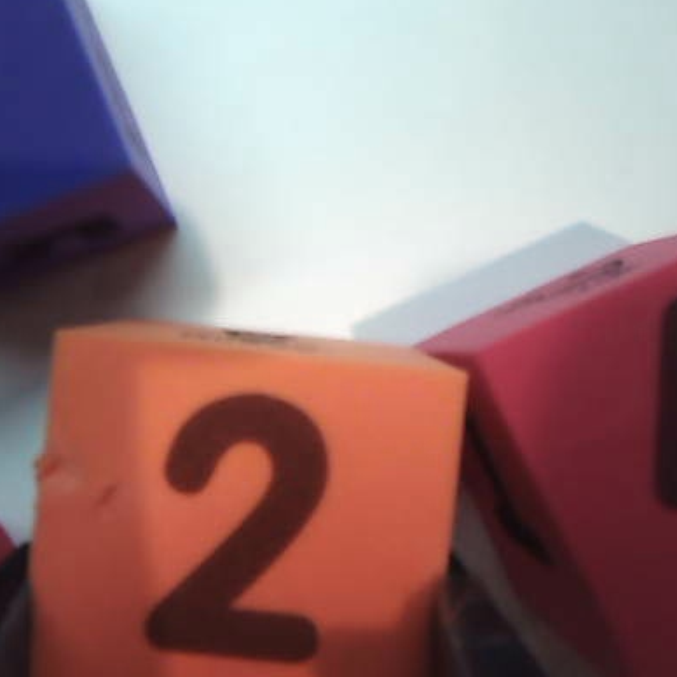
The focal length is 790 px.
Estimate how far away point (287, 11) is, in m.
0.155
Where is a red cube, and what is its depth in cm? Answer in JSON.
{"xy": [665, 393], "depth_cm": 10.2}
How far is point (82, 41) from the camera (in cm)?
10.3
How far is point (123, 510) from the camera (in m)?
0.090
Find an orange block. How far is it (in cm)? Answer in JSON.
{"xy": [246, 489], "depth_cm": 9.1}
